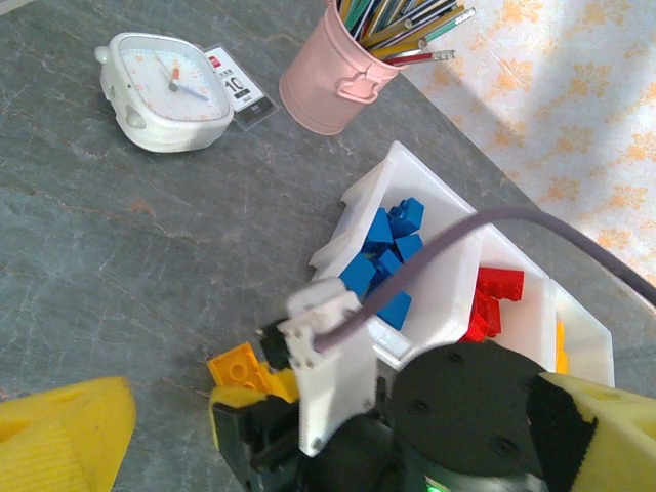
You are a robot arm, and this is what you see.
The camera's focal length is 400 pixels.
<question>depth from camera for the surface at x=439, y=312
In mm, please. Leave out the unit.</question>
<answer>354</answer>
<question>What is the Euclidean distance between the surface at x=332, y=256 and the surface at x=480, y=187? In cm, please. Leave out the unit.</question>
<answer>37</answer>
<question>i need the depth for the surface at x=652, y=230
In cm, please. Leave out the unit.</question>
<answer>68</answer>
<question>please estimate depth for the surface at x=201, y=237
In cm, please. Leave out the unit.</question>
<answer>33</answer>
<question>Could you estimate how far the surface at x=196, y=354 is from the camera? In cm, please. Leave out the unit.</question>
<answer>30</answer>
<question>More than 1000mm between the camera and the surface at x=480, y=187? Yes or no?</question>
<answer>No.</answer>
